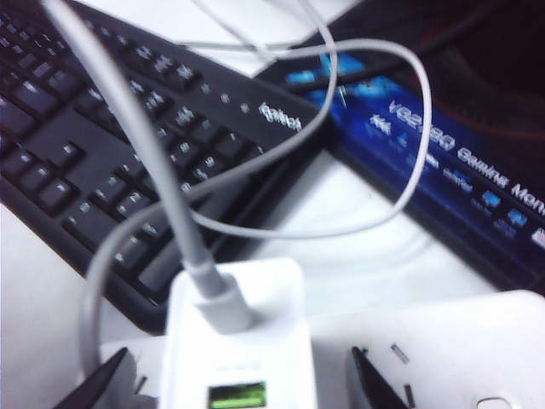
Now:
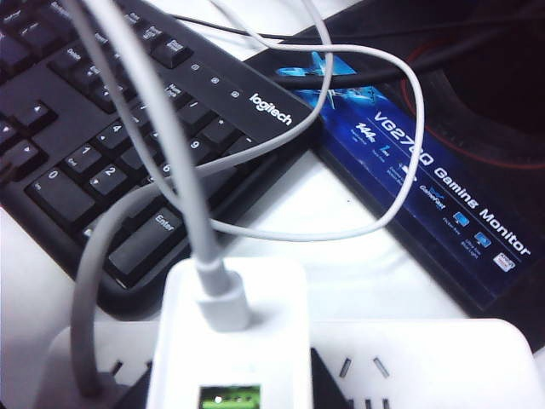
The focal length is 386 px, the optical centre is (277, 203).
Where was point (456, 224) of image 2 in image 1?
[485, 204]
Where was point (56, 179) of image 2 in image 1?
[88, 211]
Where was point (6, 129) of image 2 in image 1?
[41, 170]
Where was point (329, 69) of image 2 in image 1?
[334, 68]
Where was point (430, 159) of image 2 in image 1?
[451, 141]
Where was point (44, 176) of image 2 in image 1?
[77, 210]
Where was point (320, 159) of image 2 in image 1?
[337, 158]
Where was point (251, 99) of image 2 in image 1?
[260, 108]
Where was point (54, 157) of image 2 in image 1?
[85, 190]
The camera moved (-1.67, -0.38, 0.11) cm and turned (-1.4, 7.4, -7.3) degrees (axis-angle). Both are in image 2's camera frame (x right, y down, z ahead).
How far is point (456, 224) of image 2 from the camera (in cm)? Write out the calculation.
Match in image 1: (485, 204)
Lens distortion: small
Without the rotation = (485, 204) rotated by (1.4, -7.4, 7.3) degrees = (423, 217)
Parallax in x = 423 - 456 = -33 px
Pixels from centre = 423 - 277 = 146 px
Depth = (focal length * move right - pixels from centre * move ahead) / parallax = (386 * (-1.67) - 146 * 0.11) / (-33) = (-644.62 - 16.06) / (-33) = -660.68 / (-33) = 20.0 cm
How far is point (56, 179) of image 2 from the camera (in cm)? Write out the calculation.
Match in image 1: (88, 211)
Lens distortion: small
Without the rotation = (88, 211) rotated by (1.4, -7.4, 7.3) degrees = (23, 173)
Parallax in x = 23 - 56 = -33 px
Pixels from centre = 23 - 277 = -254 px
Depth = (focal length * move right - pixels from centre * move ahead) / parallax = (386 * (-1.67) - (-254) * 0.11) / (-33) = (-644.62 - (-27.94)) / (-33) = -616.68 / (-33) = 18.7 cm
